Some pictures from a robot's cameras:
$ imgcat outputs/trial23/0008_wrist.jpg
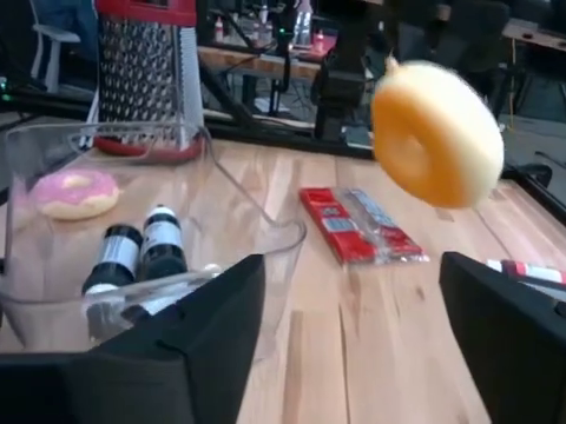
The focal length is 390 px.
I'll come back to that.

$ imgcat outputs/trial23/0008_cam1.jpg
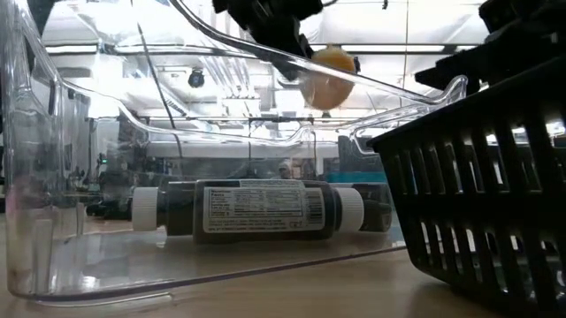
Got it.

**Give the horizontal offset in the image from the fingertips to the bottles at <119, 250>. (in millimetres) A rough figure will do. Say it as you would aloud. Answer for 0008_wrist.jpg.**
left one hundred eighty-two millimetres

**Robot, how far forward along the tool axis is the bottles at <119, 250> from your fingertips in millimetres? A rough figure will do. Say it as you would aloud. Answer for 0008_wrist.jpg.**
one hundred eighty-six millimetres

